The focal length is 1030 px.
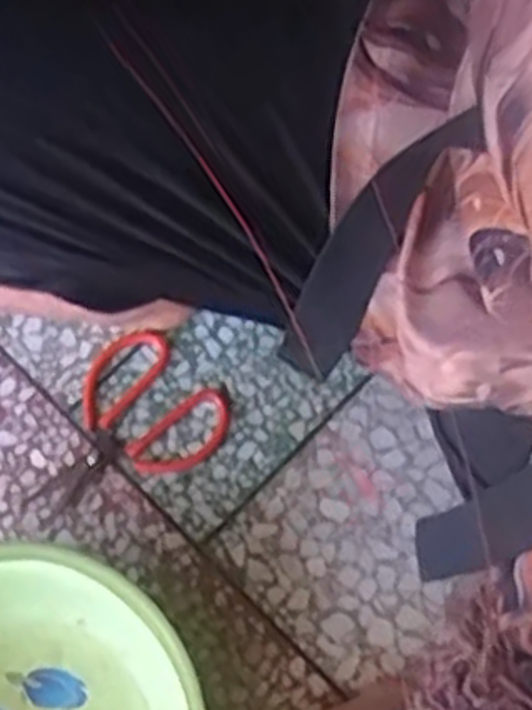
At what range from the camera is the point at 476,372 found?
1.439 feet

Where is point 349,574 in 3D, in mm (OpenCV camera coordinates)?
(64, 171, 803)

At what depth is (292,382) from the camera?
0.847 m

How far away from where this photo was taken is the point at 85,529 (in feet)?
2.672

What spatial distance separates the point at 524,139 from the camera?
294 mm

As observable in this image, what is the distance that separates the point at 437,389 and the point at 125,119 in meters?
0.185

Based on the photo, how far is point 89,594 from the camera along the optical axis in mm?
791

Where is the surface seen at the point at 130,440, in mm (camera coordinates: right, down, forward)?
(-110, 70, 834)

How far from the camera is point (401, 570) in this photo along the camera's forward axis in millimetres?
802

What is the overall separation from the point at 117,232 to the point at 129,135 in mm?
44

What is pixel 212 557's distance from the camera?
806 millimetres

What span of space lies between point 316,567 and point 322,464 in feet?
0.270

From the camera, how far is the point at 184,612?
31.13 inches

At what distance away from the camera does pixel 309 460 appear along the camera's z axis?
0.831m

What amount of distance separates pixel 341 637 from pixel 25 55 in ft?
1.669

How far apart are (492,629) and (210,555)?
16.08 inches

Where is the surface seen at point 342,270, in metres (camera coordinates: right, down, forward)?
(0.035, -0.038, 0.477)

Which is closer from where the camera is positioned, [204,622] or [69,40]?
[69,40]

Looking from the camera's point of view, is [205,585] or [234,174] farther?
[205,585]

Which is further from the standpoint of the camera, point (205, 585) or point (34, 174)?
point (205, 585)
